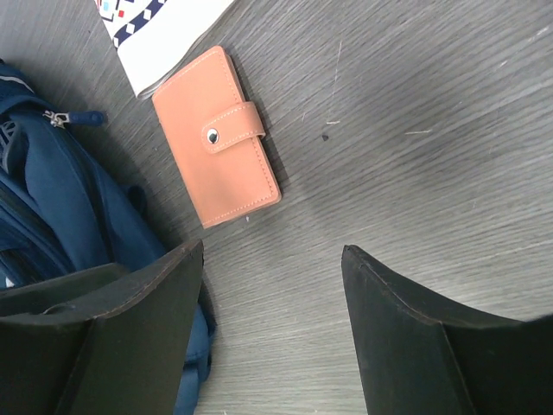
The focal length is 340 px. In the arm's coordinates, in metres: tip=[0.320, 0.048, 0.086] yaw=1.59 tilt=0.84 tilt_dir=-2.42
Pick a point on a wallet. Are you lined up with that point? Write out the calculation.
Wallet: pixel (216, 138)
Spot straight below the gripper: (340, 212)
Gap right in the picture ≈ -0.075 m
Gap up in the picture ≈ 0.041 m
Picture right, in the arm's axes = (cos(yaw), sin(yaw)) = (cos(1.59), sin(1.59)) = (-0.019, 1.000)
Picture up, in the arm's axes = (-sin(yaw), cos(yaw)) = (-1.000, -0.019)
Move = gap right · picture right + gap up · picture up = -0.075 · (-0.019, 1.000) + 0.041 · (-1.000, -0.019) = (-0.040, -0.076) m
New position = tip + move = (0.320, 0.048) + (-0.040, -0.076) = (0.280, -0.028) m
Length of the move = √((-0.040)² + (-0.076)²) = 0.086 m
Lined up (within 0.02 m)? 0.086 ≥ 0.02, so no
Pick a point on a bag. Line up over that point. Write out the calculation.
Bag: pixel (52, 190)
Spot straight below the gripper: (340, 212)
Gap right in the picture ≈ -0.194 m
Gap up in the picture ≈ 0.002 m
Picture right, in the arm's axes = (cos(yaw), sin(yaw)) = (cos(1.59), sin(1.59)) = (-0.019, 1.000)
Picture up, in the arm's axes = (-sin(yaw), cos(yaw)) = (-1.000, -0.019)
Move = gap right · picture right + gap up · picture up = -0.194 · (-0.019, 1.000) + 0.002 · (-1.000, -0.019) = (0.002, -0.194) m
New position = tip + move = (0.320, 0.048) + (0.002, -0.194) = (0.322, -0.146) m
Length of the move = √(0.002² + (-0.194)²) = 0.194 m
Lined up before the move (within 0.02 m)? 0.194 ≥ 0.02, so no
